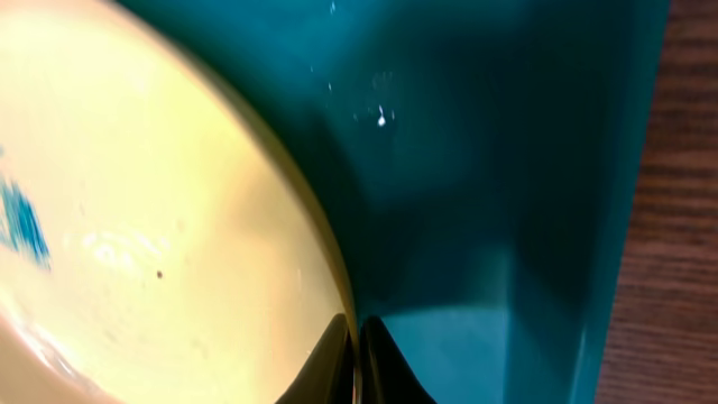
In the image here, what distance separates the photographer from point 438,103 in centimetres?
8.0

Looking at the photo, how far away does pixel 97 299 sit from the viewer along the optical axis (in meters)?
0.130

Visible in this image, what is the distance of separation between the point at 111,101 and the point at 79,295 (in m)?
0.079

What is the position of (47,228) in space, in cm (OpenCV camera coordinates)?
(-10.8, 1.0, 12.6)

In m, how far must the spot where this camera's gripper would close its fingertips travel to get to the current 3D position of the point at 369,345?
0.021

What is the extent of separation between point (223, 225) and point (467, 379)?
85 millimetres

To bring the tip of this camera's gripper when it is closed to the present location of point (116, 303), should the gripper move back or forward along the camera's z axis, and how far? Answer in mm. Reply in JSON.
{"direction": "forward", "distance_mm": 33}

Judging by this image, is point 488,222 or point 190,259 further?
point 190,259

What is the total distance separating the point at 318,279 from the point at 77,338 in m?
0.112

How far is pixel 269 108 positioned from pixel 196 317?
7.3cm

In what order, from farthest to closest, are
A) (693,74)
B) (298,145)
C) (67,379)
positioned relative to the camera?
1. (67,379)
2. (298,145)
3. (693,74)

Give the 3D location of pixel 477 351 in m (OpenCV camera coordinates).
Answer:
(0.035, 0.043, 0.103)

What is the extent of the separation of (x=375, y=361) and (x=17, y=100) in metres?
0.129

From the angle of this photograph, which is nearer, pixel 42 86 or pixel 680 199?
pixel 680 199

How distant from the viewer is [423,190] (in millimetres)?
88

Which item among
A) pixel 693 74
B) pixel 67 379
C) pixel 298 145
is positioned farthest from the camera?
pixel 67 379

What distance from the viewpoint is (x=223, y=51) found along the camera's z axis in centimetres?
8.8

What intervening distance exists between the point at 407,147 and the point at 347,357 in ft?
0.159

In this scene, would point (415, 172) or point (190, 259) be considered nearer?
point (415, 172)

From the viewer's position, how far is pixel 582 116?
0.073 metres

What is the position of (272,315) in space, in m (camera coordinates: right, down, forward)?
(-0.025, 0.035, 0.109)

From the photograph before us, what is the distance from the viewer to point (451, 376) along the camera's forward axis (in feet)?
0.357

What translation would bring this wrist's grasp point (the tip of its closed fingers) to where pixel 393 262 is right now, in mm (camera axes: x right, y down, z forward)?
(10, -18, 4)

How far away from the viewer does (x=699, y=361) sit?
0.286ft

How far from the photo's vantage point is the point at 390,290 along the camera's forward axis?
10.2cm

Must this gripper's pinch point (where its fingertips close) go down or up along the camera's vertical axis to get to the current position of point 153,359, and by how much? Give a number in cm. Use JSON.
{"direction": "down", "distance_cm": 2.4}

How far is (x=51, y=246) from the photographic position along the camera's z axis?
12.9 centimetres
